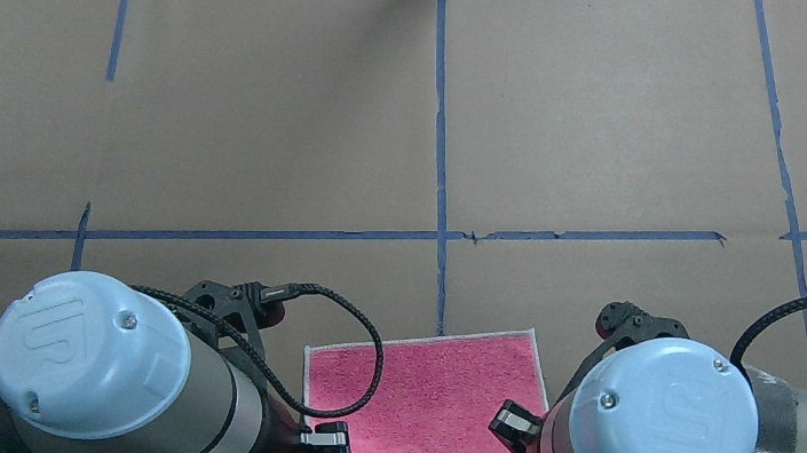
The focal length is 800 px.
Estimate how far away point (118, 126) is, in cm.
94.1
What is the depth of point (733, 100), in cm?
97.2
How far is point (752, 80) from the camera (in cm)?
97.8
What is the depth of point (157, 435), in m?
0.402
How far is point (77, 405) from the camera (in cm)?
35.1
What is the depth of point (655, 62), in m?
0.983
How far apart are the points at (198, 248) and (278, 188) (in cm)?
11.5
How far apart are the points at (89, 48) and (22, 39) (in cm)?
8.5
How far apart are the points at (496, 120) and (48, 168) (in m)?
0.525
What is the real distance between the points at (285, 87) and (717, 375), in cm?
76.1
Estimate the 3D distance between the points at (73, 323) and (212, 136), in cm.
63.3
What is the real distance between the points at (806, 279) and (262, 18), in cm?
72.2
